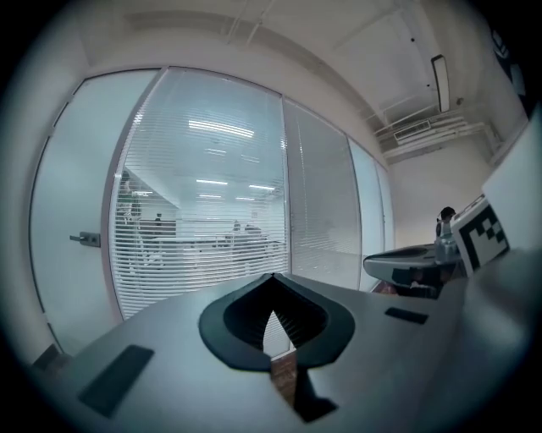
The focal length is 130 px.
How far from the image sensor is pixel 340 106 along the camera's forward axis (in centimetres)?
156.1

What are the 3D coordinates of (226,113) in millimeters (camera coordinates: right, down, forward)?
(-292, -673, 687)

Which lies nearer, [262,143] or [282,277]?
[282,277]

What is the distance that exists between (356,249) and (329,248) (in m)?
0.523

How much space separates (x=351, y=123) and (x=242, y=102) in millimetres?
1909

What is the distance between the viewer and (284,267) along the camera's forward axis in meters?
0.797

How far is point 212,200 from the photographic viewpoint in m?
0.625

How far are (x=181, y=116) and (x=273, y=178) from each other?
70.1cm

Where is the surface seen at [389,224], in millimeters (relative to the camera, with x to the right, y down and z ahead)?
(2360, 186, 1986)

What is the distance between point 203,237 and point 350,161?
66.83 inches

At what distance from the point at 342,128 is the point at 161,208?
2.121 meters

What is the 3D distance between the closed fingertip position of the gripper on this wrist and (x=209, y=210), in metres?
0.604

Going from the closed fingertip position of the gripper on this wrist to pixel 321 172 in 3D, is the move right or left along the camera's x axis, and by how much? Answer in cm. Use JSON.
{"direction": "right", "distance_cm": 43.9}

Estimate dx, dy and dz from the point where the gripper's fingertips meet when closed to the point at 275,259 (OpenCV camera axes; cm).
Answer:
(2.2, 22.2, 66.1)

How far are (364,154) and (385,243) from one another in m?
1.600

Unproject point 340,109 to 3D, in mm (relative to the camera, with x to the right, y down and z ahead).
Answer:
(1116, -1691, 1534)

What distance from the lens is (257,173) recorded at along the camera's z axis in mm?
761

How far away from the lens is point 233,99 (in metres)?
0.714

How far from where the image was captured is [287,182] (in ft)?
2.831

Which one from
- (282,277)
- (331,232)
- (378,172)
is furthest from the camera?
(378,172)

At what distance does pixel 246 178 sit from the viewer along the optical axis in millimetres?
724

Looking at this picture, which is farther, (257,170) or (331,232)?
(331,232)

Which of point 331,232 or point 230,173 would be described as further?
point 331,232

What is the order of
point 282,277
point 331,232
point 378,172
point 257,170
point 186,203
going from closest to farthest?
point 282,277 → point 186,203 → point 257,170 → point 331,232 → point 378,172

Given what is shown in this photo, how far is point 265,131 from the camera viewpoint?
2.690 ft

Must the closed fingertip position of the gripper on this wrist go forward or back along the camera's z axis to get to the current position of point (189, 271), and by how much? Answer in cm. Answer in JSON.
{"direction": "forward", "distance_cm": 42.7}

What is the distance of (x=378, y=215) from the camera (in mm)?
1660
